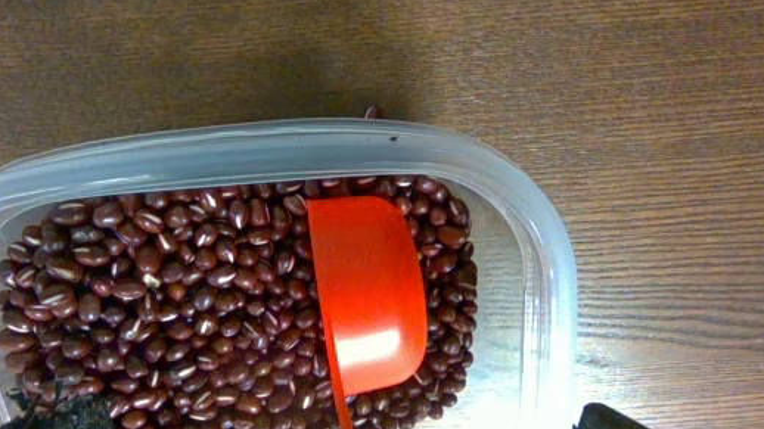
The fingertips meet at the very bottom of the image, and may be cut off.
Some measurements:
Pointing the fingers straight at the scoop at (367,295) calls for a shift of 0.5 cm to the right and 0.7 cm up.
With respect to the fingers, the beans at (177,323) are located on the left.
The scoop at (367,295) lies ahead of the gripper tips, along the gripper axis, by 3.8 cm.
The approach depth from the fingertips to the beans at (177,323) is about 4.3 cm.
